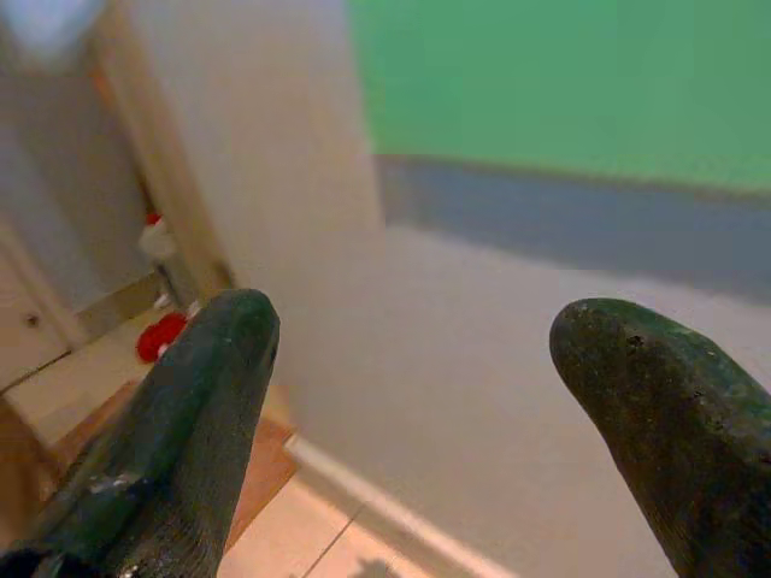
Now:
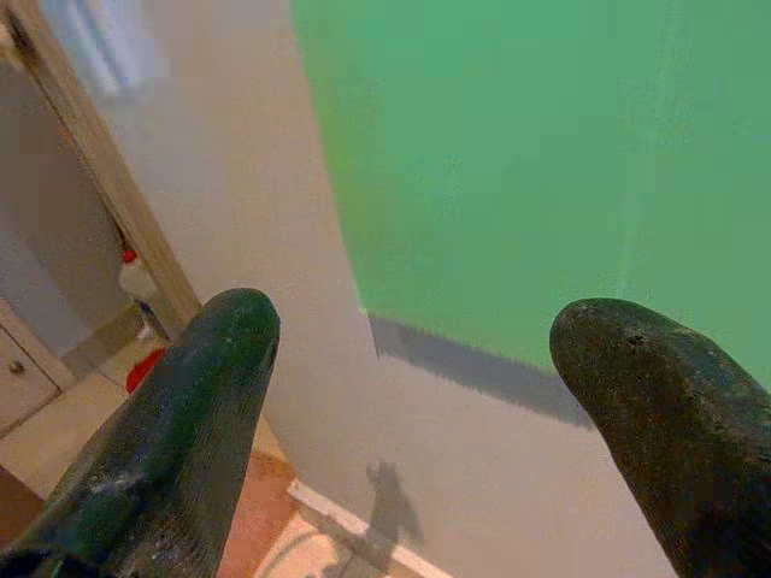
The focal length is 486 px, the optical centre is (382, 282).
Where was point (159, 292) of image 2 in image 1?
[177, 251]
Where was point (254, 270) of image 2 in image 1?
[266, 162]
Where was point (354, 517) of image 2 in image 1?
[355, 476]
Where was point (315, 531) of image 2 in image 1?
[312, 493]
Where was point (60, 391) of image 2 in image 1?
[72, 349]
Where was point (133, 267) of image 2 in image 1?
[155, 229]
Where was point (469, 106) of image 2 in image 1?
out of view
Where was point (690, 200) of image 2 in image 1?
out of view
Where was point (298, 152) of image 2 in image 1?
out of view
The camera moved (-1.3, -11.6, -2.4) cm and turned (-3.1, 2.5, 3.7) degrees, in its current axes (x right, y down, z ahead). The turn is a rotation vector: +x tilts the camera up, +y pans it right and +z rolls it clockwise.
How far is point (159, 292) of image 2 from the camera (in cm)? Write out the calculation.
Match in image 1: (177, 251)
Lens distortion: small
Corrected for the turn = (177, 251) rotated by (3.1, -2.5, -3.7) degrees = (148, 238)
Disparity in y = 238 - 292 = -54 px
Pixels from centre = 238 - 282 = -44 px
Depth = (focal length · move down - pixels from centre · move ahead) / disparity = (486 · (-11.6) - (-44) · (-2.4)) / (-54) = (-5637.6 - 105.6) / (-54) = -5743.2 / (-54) = 106.4 cm
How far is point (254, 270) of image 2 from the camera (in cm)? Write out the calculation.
Match in image 1: (266, 162)
Lens distortion: small
Corrected for the turn = (266, 162) rotated by (3.1, -2.5, -3.7) degrees = (233, 141)
Disparity in y = 141 - 270 = -129 px
Pixels from centre = 141 - 282 = -141 px
Depth = (focal length · move down - pixels from centre · move ahead) / disparity = (486 · (-11.6) - (-141) · (-2.4)) / (-129) = (-5637.6 - 338.4) / (-129) = -5976 / (-129) = 46.3 cm
